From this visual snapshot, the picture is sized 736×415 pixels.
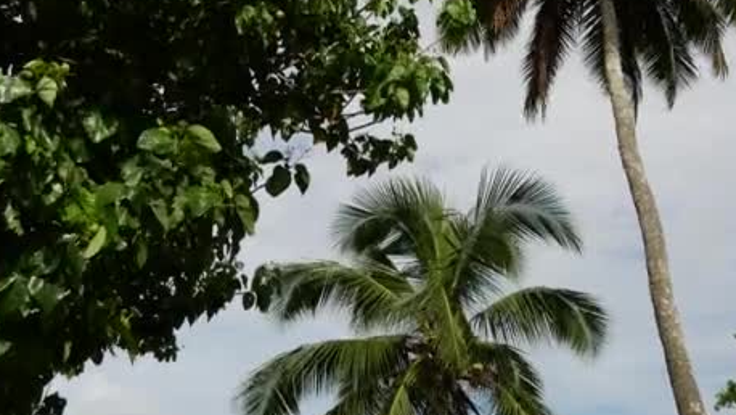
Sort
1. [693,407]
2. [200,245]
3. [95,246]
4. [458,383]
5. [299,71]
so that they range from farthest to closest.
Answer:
[458,383] > [693,407] > [299,71] > [200,245] > [95,246]

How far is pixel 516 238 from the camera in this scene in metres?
18.0

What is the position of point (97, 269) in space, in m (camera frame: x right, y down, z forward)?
(-0.85, 0.19, 4.03)

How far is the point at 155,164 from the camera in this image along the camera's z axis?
4173 millimetres

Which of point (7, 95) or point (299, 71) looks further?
point (299, 71)

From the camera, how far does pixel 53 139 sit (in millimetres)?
3940

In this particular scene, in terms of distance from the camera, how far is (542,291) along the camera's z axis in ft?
58.1

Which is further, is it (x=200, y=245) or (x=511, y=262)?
(x=511, y=262)

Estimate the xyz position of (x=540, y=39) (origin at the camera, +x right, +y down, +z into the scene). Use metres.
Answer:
(2.50, -2.43, 18.36)

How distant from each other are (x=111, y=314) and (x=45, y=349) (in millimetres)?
415

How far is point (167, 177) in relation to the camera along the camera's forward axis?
4.21m

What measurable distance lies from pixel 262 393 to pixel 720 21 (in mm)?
8393

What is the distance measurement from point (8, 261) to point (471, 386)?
549 inches

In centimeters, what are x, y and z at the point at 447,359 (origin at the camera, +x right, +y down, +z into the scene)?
(103, 197, 1653)

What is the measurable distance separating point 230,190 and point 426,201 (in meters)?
14.1

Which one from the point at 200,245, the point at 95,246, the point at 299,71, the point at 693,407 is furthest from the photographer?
the point at 693,407

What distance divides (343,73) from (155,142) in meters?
1.83

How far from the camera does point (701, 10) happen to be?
18018 millimetres

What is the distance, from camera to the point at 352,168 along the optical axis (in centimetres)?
628

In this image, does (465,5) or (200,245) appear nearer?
(200,245)

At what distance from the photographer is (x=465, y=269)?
58.3 feet

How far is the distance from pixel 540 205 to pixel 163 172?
564 inches

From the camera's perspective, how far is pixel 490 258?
1787cm
